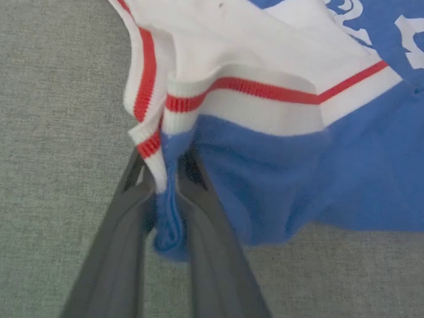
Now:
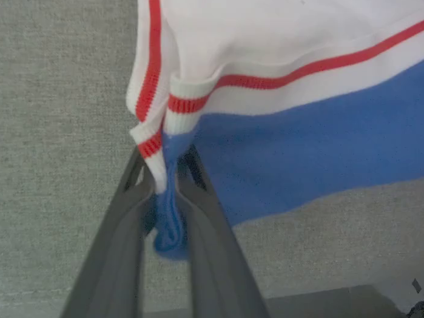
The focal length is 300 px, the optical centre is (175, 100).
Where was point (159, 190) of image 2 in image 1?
on the gripper
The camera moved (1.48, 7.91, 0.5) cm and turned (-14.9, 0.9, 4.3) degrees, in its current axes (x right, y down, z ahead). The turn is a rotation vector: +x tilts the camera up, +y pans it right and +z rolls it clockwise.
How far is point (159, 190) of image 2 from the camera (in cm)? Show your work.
Same point in image 1: it moves with the camera, so can't triangulate
Depth by eye ≈ 8.0 cm
